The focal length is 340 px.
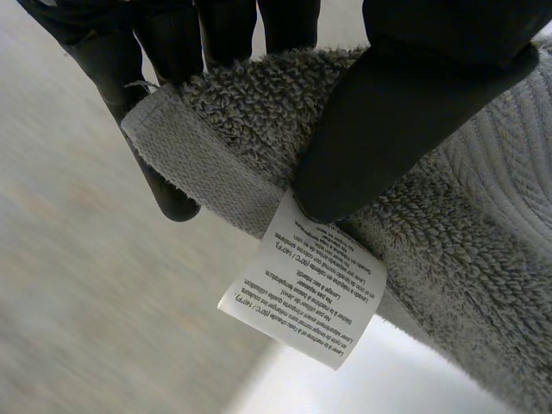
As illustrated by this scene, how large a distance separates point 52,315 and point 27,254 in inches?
3.89

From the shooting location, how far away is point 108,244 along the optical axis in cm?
53.1

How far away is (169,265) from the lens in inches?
21.94

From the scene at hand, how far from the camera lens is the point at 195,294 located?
56.7 centimetres

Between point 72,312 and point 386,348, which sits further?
point 72,312

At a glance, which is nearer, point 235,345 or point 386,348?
point 386,348

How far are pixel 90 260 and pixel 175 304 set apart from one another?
0.148 m

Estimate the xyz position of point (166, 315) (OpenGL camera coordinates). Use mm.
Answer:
(-181, -172, -552)

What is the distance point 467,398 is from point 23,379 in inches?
22.75

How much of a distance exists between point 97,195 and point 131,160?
7.5 centimetres

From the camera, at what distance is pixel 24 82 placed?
1.659ft

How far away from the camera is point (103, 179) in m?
0.533

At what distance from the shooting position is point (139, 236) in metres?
0.545

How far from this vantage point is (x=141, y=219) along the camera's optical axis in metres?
0.547

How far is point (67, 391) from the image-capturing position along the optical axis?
0.505 m

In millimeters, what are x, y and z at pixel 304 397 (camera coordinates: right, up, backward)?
(38, -256, -459)

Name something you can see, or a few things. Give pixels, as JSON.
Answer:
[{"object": "care label", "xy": [302, 289]}]
